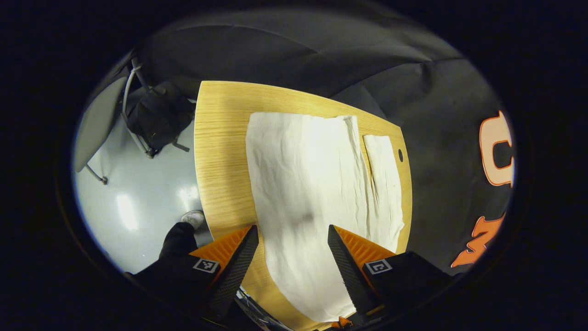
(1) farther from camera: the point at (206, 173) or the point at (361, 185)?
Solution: point at (361, 185)
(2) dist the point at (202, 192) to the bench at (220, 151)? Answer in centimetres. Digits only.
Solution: 5.6
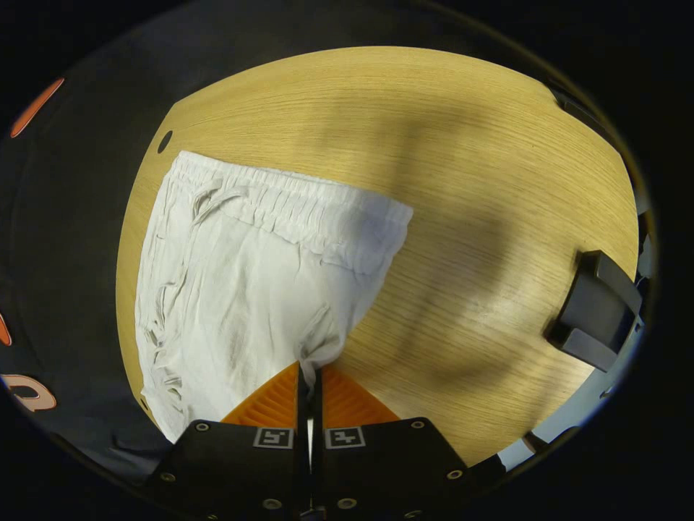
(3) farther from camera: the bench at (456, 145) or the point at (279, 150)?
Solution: point at (279, 150)
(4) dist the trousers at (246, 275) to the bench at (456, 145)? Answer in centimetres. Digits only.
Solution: 17.0
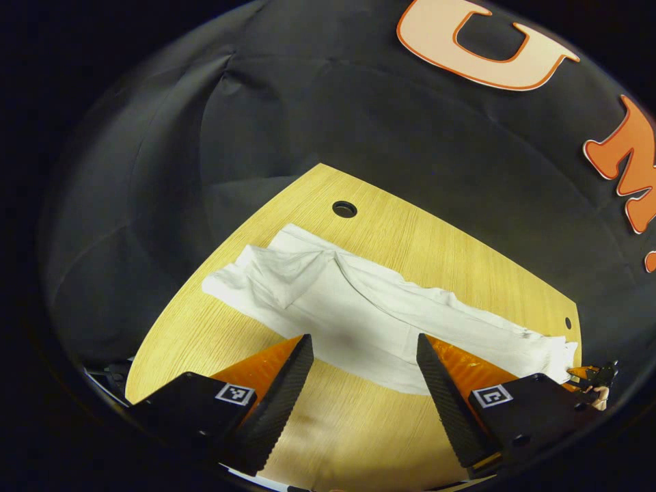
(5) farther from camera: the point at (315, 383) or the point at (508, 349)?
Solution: point at (508, 349)
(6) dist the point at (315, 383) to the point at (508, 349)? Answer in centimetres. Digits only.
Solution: 41.7
